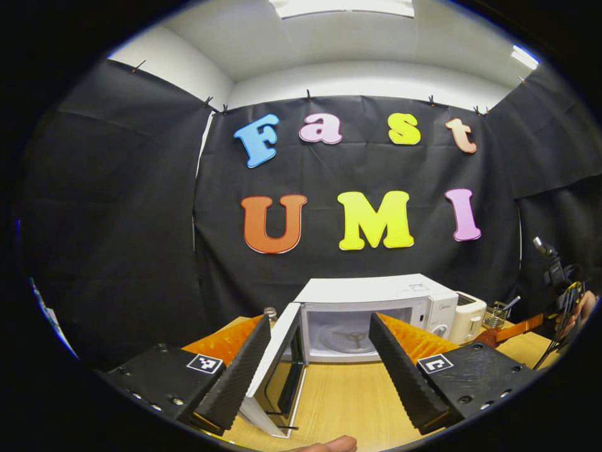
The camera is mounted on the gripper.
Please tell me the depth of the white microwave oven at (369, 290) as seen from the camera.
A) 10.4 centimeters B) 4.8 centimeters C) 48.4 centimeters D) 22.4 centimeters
C) 48.4 centimeters
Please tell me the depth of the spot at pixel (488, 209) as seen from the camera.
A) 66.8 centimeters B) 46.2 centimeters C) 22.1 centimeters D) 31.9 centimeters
A) 66.8 centimeters
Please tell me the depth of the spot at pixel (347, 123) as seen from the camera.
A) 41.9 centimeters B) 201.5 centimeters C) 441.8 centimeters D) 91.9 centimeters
D) 91.9 centimeters
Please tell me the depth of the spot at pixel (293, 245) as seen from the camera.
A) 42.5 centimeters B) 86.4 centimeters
B) 86.4 centimeters
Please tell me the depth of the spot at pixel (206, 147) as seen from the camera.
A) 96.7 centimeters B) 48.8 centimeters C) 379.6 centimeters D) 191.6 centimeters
A) 96.7 centimeters
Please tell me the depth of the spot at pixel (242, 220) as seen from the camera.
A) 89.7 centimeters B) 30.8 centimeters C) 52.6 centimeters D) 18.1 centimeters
A) 89.7 centimeters
